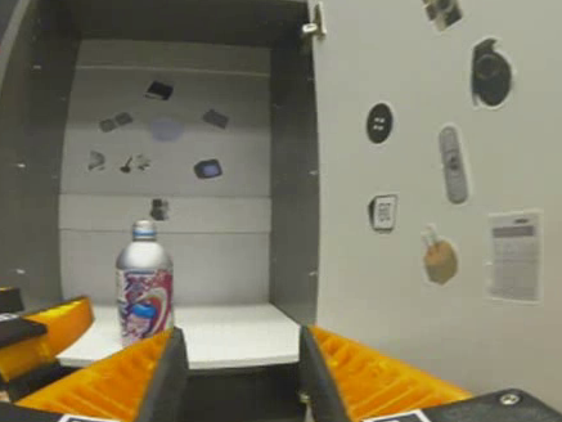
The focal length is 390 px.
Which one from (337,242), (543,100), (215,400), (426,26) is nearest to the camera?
(543,100)

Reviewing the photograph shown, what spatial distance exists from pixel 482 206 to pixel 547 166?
0.06 meters

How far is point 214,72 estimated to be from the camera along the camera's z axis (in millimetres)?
729

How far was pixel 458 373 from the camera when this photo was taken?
0.23 m

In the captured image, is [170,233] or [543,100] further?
[170,233]

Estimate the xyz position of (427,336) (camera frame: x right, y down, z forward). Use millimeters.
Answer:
(117, 111, 272)

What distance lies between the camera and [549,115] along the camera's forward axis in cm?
16.9

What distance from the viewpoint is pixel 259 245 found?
0.76 meters

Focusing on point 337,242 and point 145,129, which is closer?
point 337,242

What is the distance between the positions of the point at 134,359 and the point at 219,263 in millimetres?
628

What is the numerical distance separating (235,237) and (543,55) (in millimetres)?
653

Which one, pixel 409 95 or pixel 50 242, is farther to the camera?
pixel 50 242

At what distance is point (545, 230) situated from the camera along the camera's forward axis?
178 mm

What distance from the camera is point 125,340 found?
430mm

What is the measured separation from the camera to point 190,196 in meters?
0.72

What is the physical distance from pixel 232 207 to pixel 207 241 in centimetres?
8.6

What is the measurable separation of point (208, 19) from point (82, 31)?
0.24m

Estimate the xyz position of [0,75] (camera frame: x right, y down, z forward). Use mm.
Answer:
(-303, -168, 315)

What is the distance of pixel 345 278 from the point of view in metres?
0.41

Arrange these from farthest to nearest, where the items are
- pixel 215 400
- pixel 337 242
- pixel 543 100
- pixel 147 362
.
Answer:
pixel 215 400 > pixel 337 242 > pixel 543 100 > pixel 147 362

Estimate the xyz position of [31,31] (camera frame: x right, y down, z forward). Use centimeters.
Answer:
(-31.4, -26.2, 36.8)

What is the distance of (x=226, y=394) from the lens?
0.66 m
